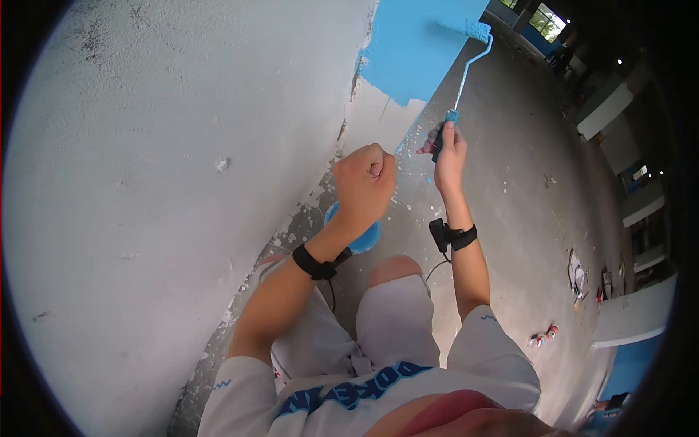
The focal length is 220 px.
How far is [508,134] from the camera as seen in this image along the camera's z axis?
127.9 cm

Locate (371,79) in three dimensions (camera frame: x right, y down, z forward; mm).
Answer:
(73, -356, 520)

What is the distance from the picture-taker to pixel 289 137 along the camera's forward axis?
1.411 ft

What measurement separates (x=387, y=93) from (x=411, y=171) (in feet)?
1.573

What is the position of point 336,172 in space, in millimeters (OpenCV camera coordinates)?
(-9, -49, 272)

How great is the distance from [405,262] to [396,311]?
0.091 m

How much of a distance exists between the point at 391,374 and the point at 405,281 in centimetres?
15.1

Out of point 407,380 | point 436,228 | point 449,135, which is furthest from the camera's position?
point 436,228

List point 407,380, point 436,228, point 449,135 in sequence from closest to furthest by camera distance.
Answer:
point 407,380 < point 449,135 < point 436,228

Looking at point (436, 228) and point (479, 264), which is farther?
point (436, 228)

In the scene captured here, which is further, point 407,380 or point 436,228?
point 436,228

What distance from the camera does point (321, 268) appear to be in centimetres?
29.4

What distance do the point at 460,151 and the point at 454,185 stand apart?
0.062 metres

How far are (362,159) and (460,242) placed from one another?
0.861ft

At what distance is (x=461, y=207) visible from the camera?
0.360m

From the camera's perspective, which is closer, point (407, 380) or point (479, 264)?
point (407, 380)

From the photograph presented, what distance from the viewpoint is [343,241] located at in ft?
0.979

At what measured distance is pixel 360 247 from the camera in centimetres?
67.7

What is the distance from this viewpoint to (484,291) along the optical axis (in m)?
0.360

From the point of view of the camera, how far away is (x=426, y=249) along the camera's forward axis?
84.5cm

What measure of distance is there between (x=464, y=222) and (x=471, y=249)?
56 millimetres

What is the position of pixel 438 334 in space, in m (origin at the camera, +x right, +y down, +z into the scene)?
(0.380, 0.495, 0.748)

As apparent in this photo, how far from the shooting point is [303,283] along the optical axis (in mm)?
295
